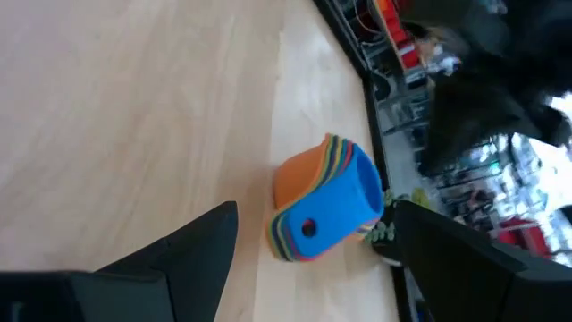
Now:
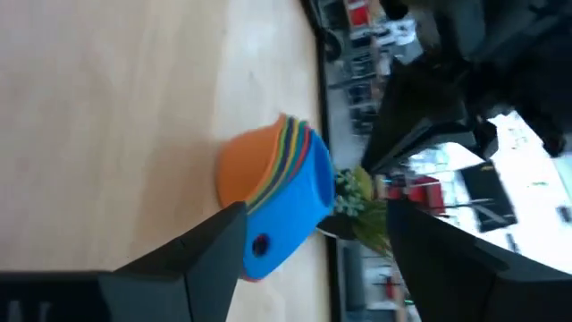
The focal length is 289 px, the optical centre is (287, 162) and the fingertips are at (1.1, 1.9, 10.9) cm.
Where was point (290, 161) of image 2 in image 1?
[335, 167]
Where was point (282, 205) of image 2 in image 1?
[327, 196]
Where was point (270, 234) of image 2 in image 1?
[316, 219]
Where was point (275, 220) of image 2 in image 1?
[322, 208]
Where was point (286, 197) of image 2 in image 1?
[331, 190]
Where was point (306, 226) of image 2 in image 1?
[353, 223]
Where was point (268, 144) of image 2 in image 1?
[316, 157]
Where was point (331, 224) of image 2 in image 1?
[392, 251]
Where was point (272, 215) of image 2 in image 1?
[318, 203]
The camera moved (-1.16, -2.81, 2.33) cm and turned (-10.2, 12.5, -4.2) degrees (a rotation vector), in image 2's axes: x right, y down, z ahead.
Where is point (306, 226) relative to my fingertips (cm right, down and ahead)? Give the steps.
Same point in image 1: (353, 223)
Lens distortion: small
Without the rotation = (353, 223) rotated by (10.2, -12.5, 4.2) degrees = (285, 172)
Disparity in y = 172 - 226 = -54 px
Pixels from centre = 172 - 162 = 10 px
Depth = (focal length * move down - pixels from centre * move ahead) / disparity = (289 * (-2.81) - 10 * 2.33) / (-54) = (-812.09 - 23.3) / (-54) = -835.39 / (-54) = 15.5 cm
Right of the camera = (x - centre x) * depth / focal length = (306 - 287) * 15.5 / 289 = 1.0 cm
Down from the camera = (y - centre y) * depth / focal length = (226 - 162) * 15.5 / 289 = 3.4 cm
From the fingertips = (right, down, depth) - fingertips = (1.0, 3.4, 15.5) - (1.1, 1.9, 10.9) = (-0.1, 1.5, 4.6) cm
Between the fingers? no
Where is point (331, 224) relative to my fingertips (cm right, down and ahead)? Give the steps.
Same point in image 1: (392, 251)
Lens distortion: small
Without the rotation = (392, 251) rotated by (10.2, -12.5, 4.2) degrees = (318, 199)
Disparity in y = 199 - 224 = -25 px
Pixels from centre = 199 - 162 = 37 px
Depth = (focal length * move down - pixels from centre * move ahead) / disparity = (289 * (-2.81) - 37 * 2.33) / (-25) = (-812.09 - 86.21) / (-25) = -898.3 / (-25) = 35.9 cm
Right of the camera = (x - centre x) * depth / focal length = (331 - 287) * 35.9 / 289 = 5.5 cm
Down from the camera = (y - centre y) * depth / focal length = (224 - 162) * 35.9 / 289 = 7.7 cm
From the fingertips = (right, down, depth) - fingertips = (5.5, 7.7, 35.9) - (1.1, 1.9, 10.9) = (4.4, 5.8, 25.0) cm
Between the fingers? no
